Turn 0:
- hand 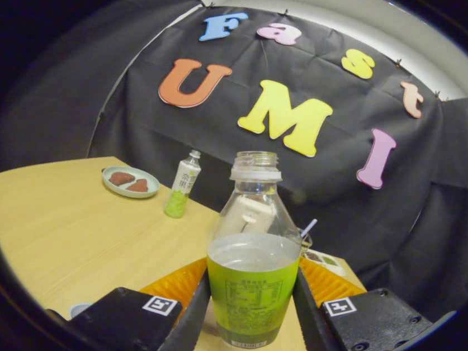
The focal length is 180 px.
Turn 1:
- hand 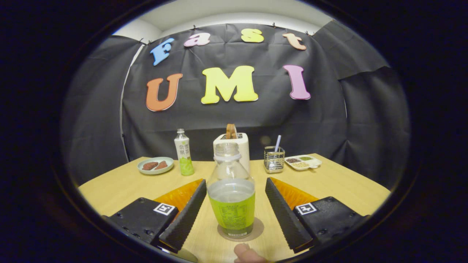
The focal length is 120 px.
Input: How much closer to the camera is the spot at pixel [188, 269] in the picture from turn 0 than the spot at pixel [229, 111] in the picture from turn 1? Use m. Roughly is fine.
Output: 0.55 m
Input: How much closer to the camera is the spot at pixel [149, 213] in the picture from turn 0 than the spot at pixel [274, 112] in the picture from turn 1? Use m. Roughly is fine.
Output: 0.19 m
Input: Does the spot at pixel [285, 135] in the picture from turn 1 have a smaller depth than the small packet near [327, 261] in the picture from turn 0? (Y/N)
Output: N
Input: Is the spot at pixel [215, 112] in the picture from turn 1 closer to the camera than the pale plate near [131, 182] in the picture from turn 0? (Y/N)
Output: N
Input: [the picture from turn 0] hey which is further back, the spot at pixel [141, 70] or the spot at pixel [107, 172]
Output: the spot at pixel [141, 70]
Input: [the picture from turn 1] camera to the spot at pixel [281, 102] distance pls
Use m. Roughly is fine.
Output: around 0.65 m
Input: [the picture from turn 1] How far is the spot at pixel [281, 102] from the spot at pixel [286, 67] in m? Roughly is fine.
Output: around 0.32 m
